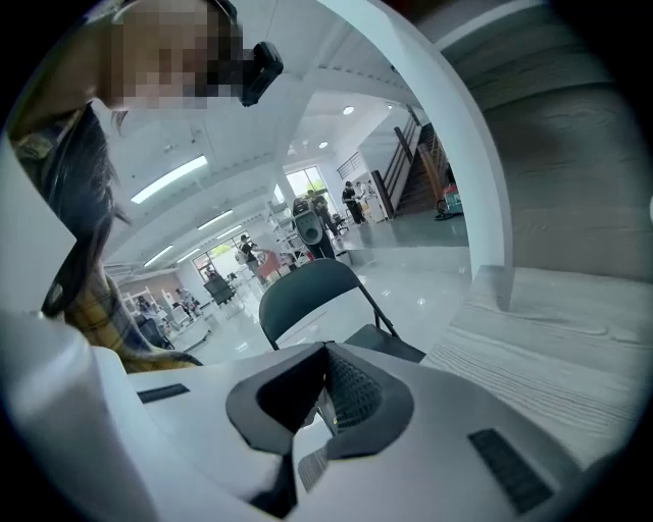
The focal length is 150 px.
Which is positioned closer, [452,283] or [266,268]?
[452,283]

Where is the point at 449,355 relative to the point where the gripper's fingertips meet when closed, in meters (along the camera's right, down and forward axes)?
(0.163, 0.062, 0.042)

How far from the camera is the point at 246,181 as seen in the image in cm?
318.8

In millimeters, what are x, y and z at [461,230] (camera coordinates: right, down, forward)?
(1543, -393, 1411)

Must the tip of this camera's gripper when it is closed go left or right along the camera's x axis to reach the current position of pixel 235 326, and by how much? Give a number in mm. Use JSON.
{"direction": "left", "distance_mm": 1798}

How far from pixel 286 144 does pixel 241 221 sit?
8.509 ft

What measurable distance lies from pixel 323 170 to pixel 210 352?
5360 mm

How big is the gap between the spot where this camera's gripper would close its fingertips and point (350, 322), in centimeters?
145.2

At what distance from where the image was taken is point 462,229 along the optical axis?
141.1 centimetres

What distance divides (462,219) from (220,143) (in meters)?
3.745

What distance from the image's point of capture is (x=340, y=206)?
4.661 meters

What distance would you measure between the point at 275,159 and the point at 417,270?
3543 mm

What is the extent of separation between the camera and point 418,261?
164.9 centimetres

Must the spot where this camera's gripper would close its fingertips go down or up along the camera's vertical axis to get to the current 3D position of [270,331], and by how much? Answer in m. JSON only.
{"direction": "down", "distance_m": 0.200}

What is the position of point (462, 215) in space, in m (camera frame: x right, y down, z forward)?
(1.992, -0.728, 1.770)

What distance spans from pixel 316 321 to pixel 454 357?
65.28 inches

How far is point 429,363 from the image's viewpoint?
156mm

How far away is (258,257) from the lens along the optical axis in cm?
379.6

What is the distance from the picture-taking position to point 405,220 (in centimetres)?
294.7

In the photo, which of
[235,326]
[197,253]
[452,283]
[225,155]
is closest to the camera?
[452,283]

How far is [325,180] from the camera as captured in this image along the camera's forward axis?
442.4 centimetres

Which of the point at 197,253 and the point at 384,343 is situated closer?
the point at 384,343

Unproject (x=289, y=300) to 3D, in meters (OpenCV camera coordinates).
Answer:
(-0.149, 0.140, 0.595)

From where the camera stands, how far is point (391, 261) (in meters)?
2.031

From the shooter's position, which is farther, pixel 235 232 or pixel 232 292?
pixel 235 232

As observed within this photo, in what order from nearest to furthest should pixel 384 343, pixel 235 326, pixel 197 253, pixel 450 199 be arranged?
1. pixel 384 343
2. pixel 450 199
3. pixel 235 326
4. pixel 197 253

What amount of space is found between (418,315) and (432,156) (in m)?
3.103
